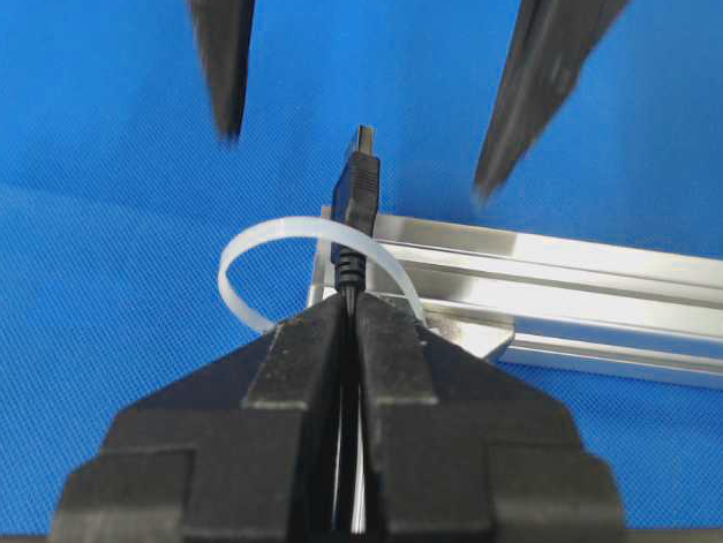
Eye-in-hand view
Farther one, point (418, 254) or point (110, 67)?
point (110, 67)
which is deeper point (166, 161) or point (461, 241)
point (166, 161)
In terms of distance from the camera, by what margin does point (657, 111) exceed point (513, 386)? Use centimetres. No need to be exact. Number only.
19
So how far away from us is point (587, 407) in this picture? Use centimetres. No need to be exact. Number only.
22
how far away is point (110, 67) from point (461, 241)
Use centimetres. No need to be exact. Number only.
16
